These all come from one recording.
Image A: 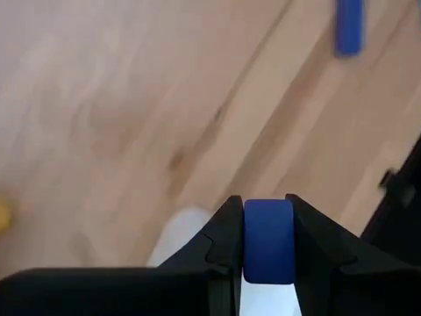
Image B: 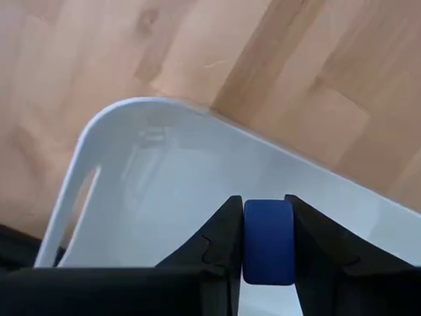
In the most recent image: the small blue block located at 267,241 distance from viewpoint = 8.1 cm
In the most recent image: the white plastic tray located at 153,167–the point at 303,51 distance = 11.6 cm
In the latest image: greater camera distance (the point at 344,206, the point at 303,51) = the point at 344,206
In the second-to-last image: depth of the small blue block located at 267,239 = 8.2 cm
